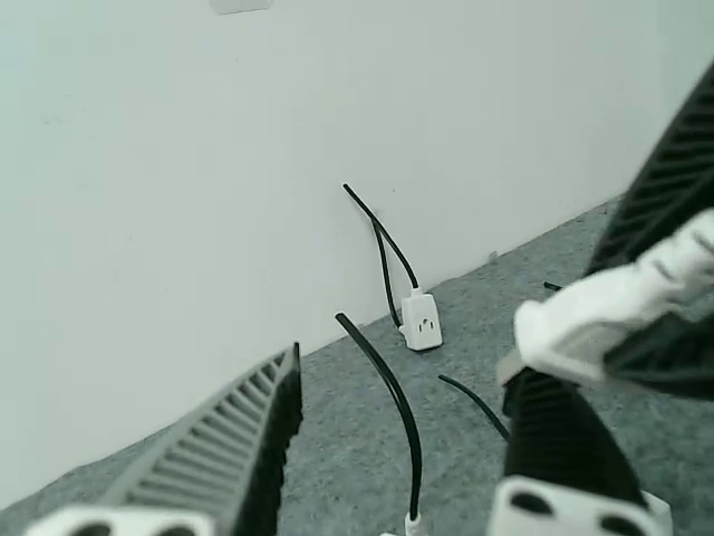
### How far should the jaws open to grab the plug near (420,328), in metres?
That'd be about 0.038 metres.

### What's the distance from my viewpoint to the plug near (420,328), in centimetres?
It's about 48.7 centimetres away.

